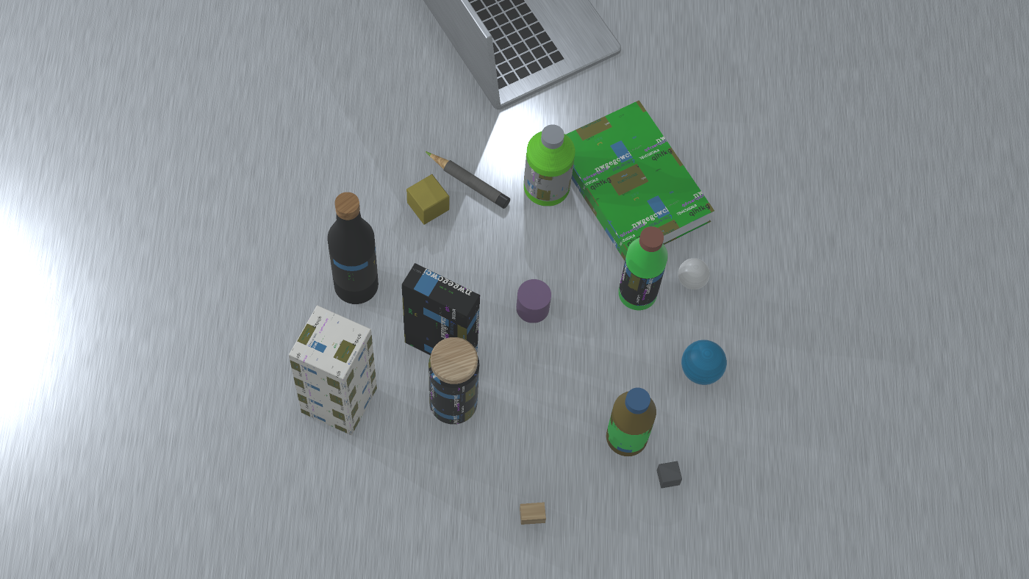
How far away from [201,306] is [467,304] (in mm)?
405

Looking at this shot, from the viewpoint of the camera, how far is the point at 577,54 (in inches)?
91.72

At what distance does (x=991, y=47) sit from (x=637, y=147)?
0.576 m

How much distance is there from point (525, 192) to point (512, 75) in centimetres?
18.8

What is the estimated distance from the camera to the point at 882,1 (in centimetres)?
240.7

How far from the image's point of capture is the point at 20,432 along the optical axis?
206.0 centimetres

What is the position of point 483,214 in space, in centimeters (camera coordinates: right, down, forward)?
(-4.2, -10.4, 222.3)

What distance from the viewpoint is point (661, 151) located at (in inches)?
88.20

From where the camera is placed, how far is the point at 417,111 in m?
2.291

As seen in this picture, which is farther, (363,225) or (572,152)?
(572,152)

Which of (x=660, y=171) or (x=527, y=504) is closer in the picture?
(x=527, y=504)

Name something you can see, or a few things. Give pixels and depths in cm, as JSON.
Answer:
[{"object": "block", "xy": [669, 475], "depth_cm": 204.5}]

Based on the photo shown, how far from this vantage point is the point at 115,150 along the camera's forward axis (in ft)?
7.359

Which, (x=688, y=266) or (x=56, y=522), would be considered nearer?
(x=56, y=522)

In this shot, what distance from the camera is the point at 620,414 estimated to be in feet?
6.537

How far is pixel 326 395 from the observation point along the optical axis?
1981 millimetres

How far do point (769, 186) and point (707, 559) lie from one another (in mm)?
554

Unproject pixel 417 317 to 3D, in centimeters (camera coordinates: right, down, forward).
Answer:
(-12.3, 3.5, 203.7)
